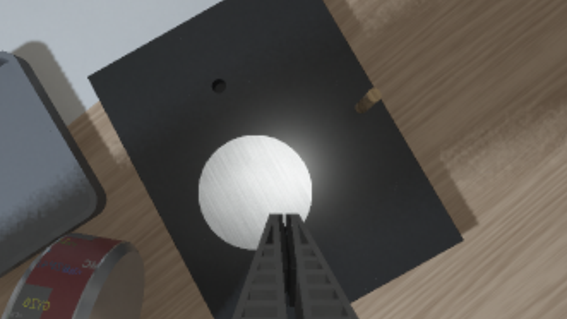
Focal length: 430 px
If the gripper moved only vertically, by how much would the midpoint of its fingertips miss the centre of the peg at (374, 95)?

roughly 0.07 meters

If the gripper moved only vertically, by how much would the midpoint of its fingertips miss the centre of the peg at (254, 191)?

roughly 0.02 meters

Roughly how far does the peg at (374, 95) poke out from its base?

roughly 0.04 meters

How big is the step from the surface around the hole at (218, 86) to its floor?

roughly 0.01 meters

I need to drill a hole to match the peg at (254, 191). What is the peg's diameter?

roughly 0.05 meters

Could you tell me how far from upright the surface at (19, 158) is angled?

roughly 90 degrees

